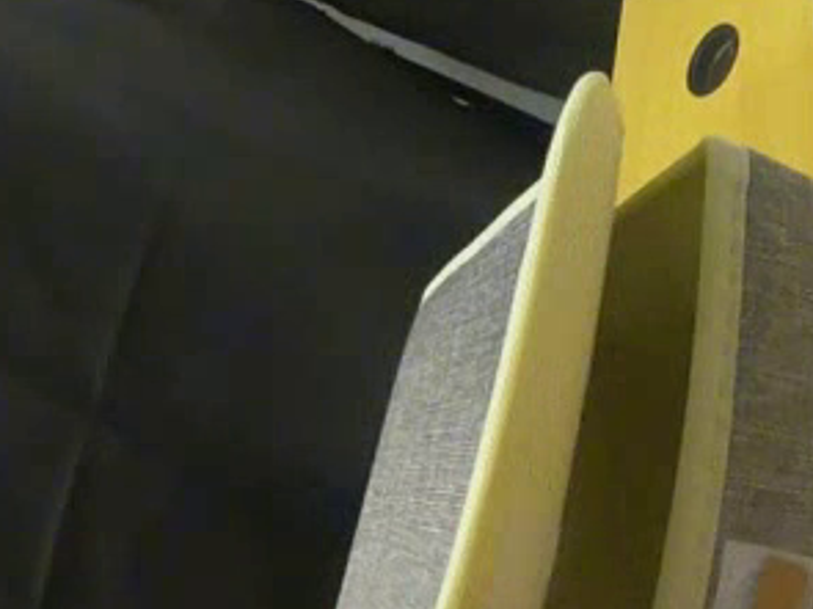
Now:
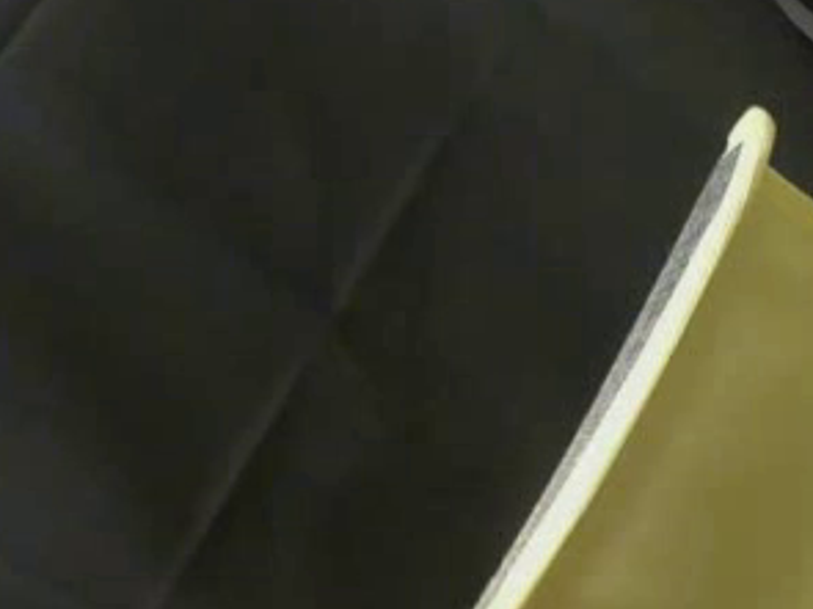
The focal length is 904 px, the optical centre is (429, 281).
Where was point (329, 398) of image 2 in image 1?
[112, 470]
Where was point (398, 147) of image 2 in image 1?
[106, 257]
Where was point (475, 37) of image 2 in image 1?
[142, 154]
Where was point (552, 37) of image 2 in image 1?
[203, 138]
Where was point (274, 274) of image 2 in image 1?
[40, 381]
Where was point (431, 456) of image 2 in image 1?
[210, 499]
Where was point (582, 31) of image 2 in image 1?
[226, 127]
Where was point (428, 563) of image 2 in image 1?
[240, 590]
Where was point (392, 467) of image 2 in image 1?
[182, 516]
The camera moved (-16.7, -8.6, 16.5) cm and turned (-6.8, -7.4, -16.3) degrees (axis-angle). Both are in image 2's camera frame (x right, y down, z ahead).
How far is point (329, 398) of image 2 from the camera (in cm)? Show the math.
Match in image 1: (112, 470)
Lens distortion: too large to triangulate
Depth ~ 80.9 cm
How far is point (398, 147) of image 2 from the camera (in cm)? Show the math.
Match in image 1: (106, 257)
Lens distortion: too large to triangulate
Depth ~ 81.7 cm
